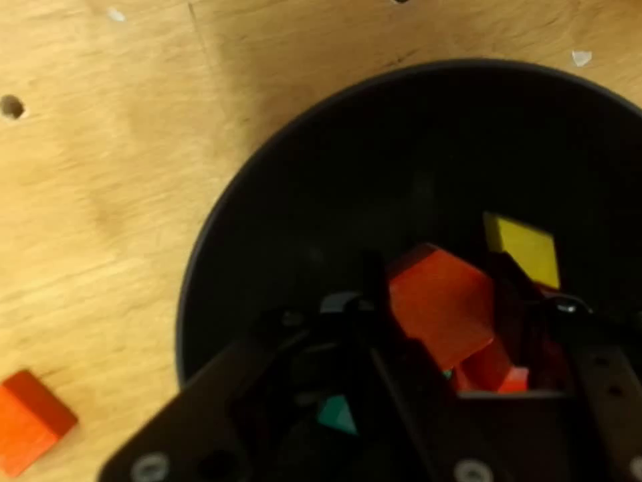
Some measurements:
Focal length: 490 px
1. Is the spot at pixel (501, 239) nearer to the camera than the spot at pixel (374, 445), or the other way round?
spot at pixel (374, 445)
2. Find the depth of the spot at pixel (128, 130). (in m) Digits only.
0.202
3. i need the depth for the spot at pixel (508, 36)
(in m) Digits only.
0.190
